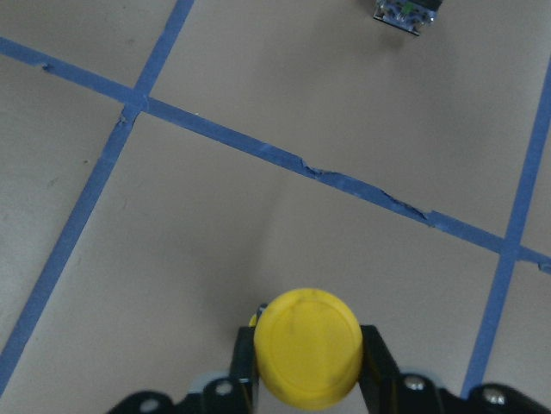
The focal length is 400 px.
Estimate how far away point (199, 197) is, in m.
0.231
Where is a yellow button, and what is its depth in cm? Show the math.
Location: (306, 332)
Opposite edges: (255, 349), (362, 349)
Size in pixels = 362 - 255 = 107 px
True size: about 3.8 cm
Depth = focal length * true size / size in pixels = 400 * 3.8 / 107 = 14.2 cm
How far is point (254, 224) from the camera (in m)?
0.230
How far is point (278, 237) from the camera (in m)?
0.229
